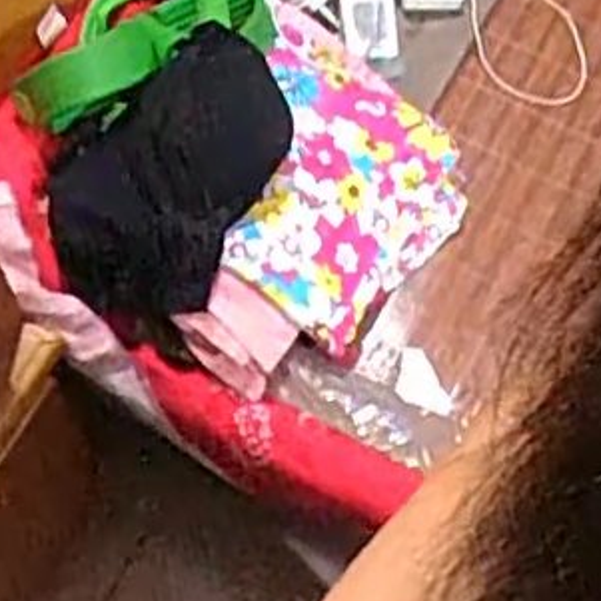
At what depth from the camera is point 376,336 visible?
1.066 m

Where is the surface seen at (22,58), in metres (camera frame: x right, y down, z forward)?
(-0.240, -0.209, 1.075)

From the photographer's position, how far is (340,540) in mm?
1437

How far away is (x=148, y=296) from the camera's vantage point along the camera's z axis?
1041 millimetres

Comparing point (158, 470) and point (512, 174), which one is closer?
point (512, 174)

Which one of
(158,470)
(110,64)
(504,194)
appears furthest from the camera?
(158,470)

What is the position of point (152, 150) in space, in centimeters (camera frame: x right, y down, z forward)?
(-12.2, -12.4, 102.5)

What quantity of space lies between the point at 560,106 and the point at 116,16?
1.353 feet

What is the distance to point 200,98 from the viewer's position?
1029 millimetres

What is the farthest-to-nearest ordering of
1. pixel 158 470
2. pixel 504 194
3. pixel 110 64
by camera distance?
1. pixel 158 470
2. pixel 504 194
3. pixel 110 64

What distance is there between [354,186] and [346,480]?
0.818 ft

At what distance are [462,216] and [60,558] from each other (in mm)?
536

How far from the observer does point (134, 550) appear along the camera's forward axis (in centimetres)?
131.5

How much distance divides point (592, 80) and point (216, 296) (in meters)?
0.416

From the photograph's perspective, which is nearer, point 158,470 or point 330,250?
point 330,250

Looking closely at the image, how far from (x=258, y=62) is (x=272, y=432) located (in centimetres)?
31.2

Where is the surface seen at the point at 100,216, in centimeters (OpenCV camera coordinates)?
(-16.3, -6.9, 102.0)

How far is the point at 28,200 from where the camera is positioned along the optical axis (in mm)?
1041

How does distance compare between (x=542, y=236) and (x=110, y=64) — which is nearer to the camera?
(x=110, y=64)

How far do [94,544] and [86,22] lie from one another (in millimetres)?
535

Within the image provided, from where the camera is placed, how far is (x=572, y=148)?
3.713 ft

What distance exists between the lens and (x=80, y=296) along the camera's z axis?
1.042 metres

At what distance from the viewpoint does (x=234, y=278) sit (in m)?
1.019
